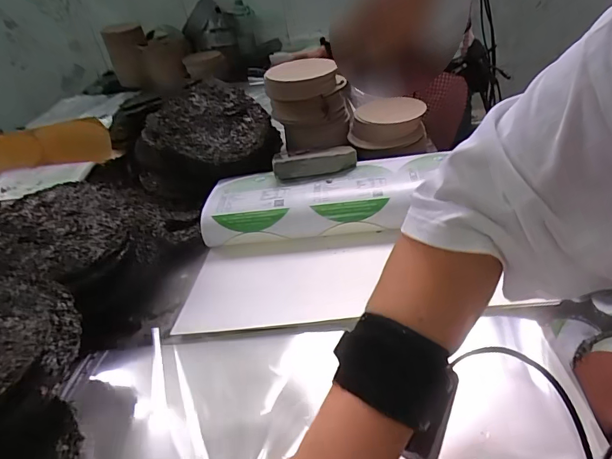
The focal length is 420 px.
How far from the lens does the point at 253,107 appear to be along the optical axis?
2.874 ft

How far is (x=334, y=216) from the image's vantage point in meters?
0.675

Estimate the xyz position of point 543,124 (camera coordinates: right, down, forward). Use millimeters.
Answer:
(139, -61, 233)

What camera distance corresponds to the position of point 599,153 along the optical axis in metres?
0.211

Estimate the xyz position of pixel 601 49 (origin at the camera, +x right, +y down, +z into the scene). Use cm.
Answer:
(15.0, -9.2, 19.9)

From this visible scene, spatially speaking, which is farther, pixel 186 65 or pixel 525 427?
pixel 186 65

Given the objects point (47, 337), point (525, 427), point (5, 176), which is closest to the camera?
point (525, 427)

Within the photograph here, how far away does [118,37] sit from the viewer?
1.685 metres

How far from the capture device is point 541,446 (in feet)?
1.183

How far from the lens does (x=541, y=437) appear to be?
14.37 inches

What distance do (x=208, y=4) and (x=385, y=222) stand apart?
1535mm

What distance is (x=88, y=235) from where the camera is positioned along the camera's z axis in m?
0.614

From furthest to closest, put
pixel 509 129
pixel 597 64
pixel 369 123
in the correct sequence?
pixel 369 123
pixel 509 129
pixel 597 64

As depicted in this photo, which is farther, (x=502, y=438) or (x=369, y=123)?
(x=369, y=123)

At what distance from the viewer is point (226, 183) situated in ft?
2.546

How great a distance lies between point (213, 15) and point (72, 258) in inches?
51.55

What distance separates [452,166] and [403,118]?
1.813 feet

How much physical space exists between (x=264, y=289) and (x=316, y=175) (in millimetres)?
228

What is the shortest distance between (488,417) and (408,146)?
57.4 centimetres

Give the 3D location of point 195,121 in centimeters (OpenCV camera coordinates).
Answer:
(-21.1, -21.0, 83.5)

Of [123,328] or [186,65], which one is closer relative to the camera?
[123,328]

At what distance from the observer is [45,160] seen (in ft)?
3.572

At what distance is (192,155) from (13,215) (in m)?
0.283
